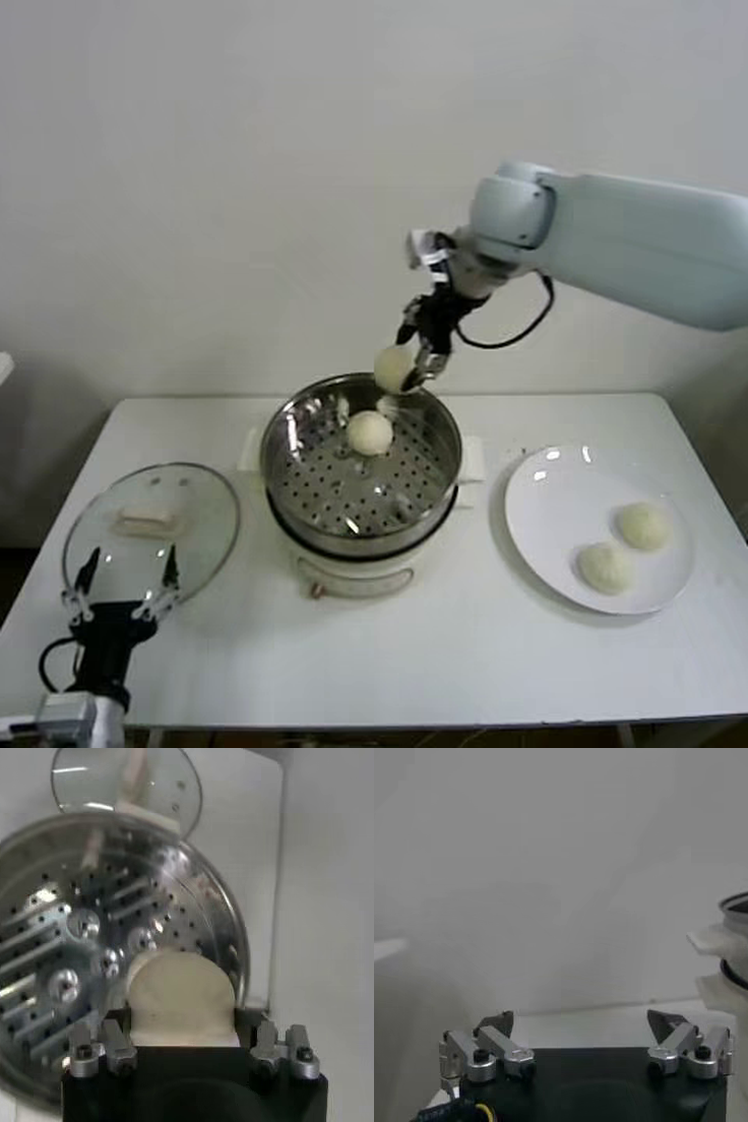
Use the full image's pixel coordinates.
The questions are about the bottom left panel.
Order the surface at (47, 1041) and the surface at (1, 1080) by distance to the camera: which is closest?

the surface at (1, 1080)

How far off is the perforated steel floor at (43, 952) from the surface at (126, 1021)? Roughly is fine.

0.21 m

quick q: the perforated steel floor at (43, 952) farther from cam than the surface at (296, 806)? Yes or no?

no

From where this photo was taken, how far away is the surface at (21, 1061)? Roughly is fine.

0.33 m

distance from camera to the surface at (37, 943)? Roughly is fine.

0.37 m

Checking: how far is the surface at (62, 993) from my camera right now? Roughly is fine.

0.36 m

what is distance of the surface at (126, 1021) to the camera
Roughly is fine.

0.20 m

